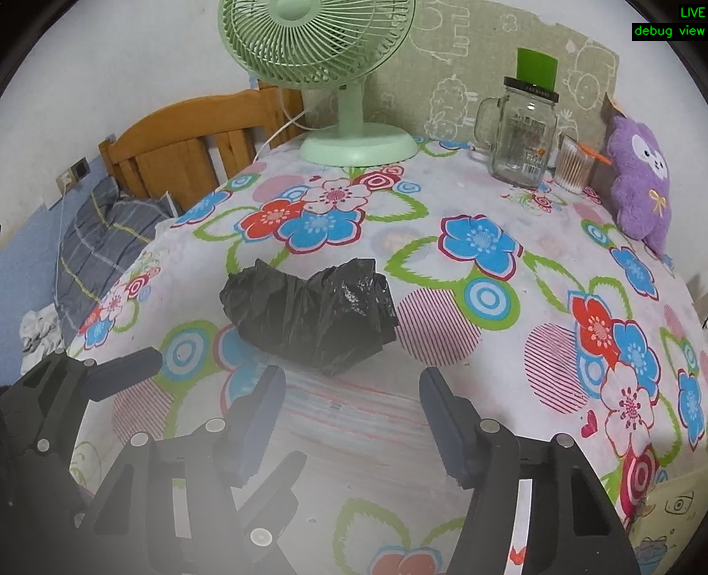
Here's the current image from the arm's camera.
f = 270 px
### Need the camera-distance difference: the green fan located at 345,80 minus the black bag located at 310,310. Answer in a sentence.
It's 9.0 cm deeper.

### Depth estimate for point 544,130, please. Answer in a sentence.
It's roughly 21.4 cm from the lens.

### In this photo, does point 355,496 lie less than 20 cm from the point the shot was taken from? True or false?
true

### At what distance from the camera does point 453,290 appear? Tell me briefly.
About 17.5 cm from the camera.

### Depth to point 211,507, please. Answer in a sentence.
Point 211,507 sits about 4.6 cm away.

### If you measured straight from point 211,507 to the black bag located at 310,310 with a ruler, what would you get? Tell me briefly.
Around 9.7 cm.

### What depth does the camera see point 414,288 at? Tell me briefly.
About 17.8 cm from the camera.

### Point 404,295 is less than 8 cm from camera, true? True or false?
false

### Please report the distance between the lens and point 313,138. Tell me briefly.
Roughly 35.1 cm.

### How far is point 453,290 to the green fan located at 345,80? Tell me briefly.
About 24.7 cm apart.

